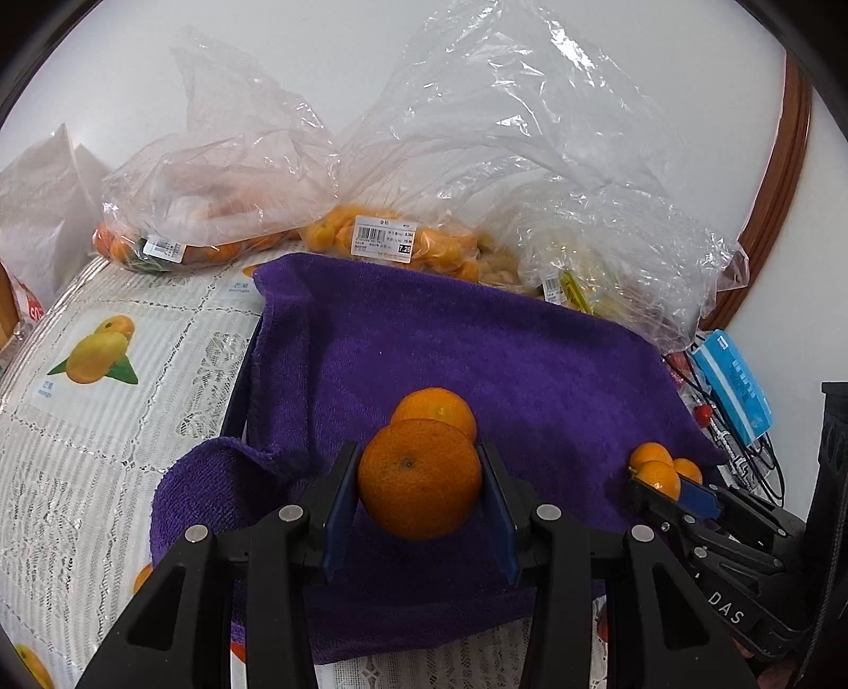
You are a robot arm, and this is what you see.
Taking the purple towel @ (477, 349) as the reference, is the large orange tangerine farther or closer from the camera's point of view? Answer: closer
Do you think the large orange tangerine is narrow enough for the gripper fingers if they open to 0.03 meters? Answer: no
Regarding the picture, is the purple towel @ (477, 349) down or up from the large orange tangerine? Answer: up
